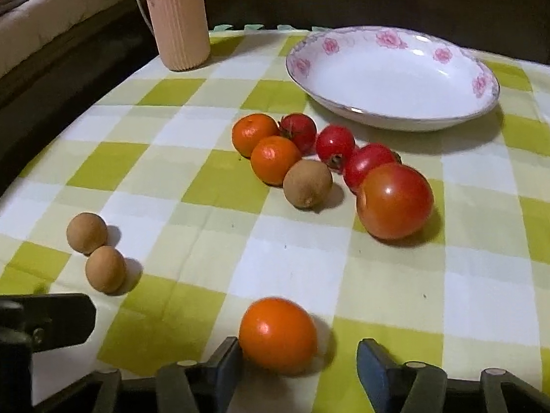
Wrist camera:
- Toward the flowered plate near (393, 76): must the lone orange fruit near (278, 335) shift left or right in the frame?
- Right
- Fingers open to 10 mm. Is the lone orange fruit near (278, 335) too wide for them? Reply YES or NO.
- YES
- To get the flowered plate near (393, 76) over to the lone orange fruit near (278, 335), would it have to move closer to the camera or farther from the camera?
- Closer
- With the flowered plate near (393, 76) as the fixed target, is the lone orange fruit near (278, 335) moved down or up in the image?
- Up
